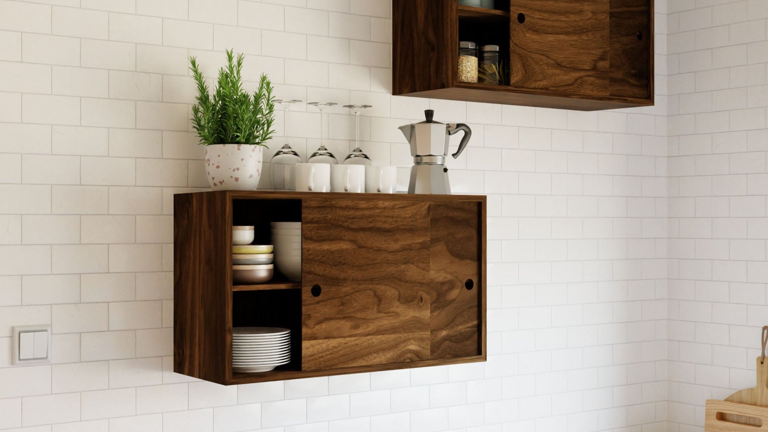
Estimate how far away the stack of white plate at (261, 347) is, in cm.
230.3
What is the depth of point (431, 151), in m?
2.69
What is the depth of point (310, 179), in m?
2.46
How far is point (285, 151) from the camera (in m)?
2.54
